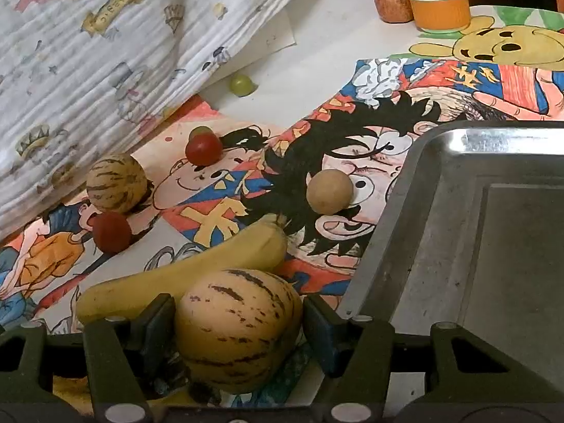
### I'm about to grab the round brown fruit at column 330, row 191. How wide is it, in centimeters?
3

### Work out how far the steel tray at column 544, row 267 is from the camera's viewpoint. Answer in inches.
5

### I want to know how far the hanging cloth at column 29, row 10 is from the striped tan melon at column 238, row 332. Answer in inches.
12

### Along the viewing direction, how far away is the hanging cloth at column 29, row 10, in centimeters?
27

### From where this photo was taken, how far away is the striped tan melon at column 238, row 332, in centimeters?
12

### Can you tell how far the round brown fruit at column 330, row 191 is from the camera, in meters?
0.22

